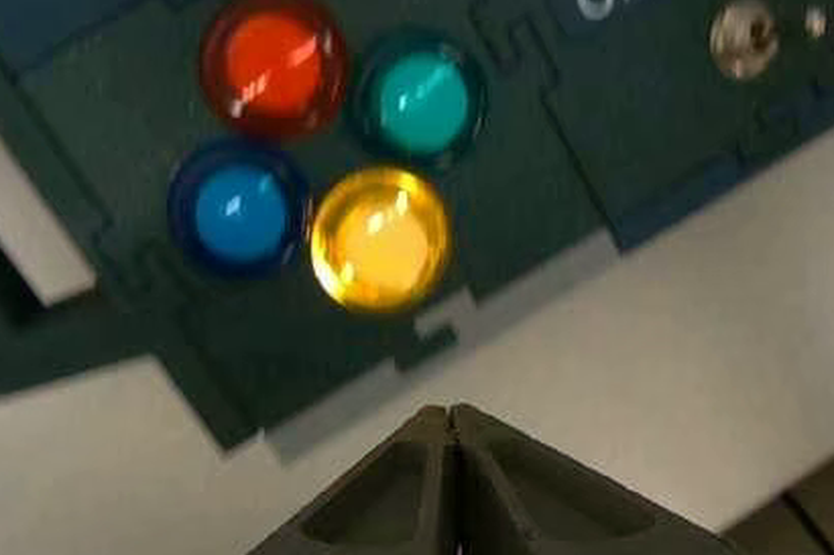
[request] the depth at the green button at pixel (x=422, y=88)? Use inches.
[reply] Looks like 7.5 in.
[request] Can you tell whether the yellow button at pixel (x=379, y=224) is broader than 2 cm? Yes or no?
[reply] yes
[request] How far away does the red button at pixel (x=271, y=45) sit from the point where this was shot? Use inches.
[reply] The camera is 7.3 in from the red button at pixel (x=271, y=45).
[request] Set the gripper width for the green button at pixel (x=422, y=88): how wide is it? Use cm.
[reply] Best guess: 2.1 cm.
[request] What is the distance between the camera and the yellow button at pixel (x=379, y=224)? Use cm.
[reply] It's 20.1 cm away.
